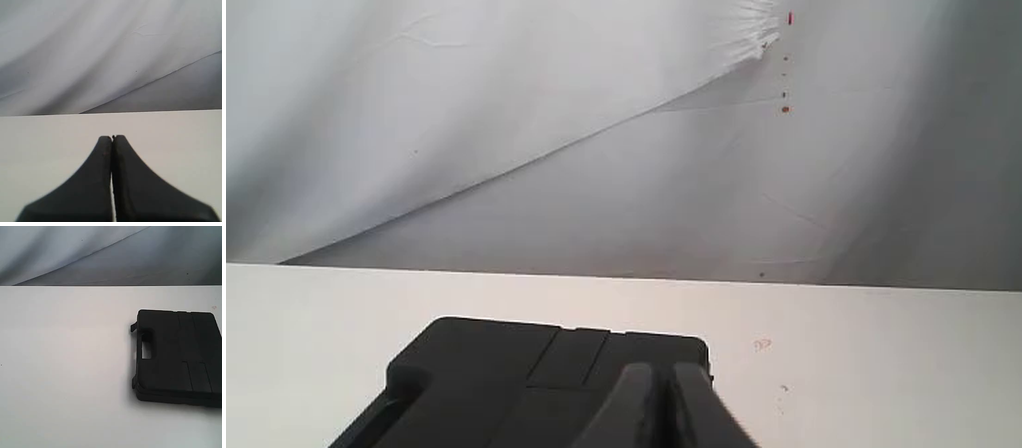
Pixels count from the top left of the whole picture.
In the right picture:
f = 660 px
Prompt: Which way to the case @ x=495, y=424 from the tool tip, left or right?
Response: Easy: left.

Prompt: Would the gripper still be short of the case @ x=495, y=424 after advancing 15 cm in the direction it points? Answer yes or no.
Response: Yes

